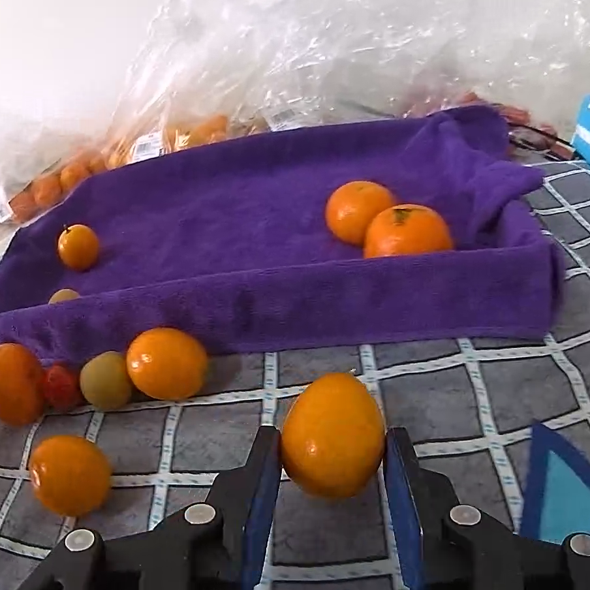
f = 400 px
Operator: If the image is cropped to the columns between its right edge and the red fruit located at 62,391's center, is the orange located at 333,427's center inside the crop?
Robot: yes
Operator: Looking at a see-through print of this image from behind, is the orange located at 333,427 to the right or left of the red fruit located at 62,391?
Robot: left
